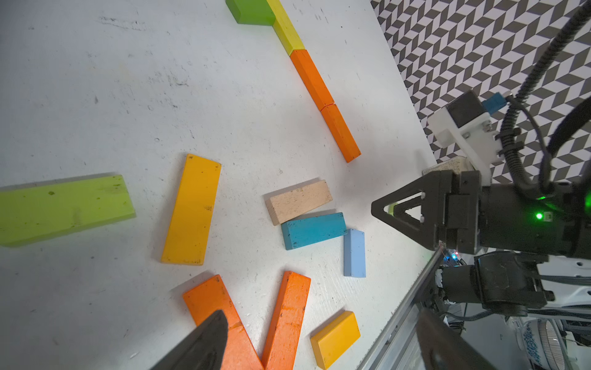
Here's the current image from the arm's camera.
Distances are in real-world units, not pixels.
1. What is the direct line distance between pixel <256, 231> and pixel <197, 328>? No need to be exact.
15 centimeters
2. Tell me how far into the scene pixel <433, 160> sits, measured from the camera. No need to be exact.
58 centimeters
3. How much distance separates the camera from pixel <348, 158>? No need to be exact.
34 centimeters
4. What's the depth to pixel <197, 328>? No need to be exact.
8 centimeters
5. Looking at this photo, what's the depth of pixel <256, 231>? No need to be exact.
22 centimeters
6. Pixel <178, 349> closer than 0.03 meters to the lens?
No
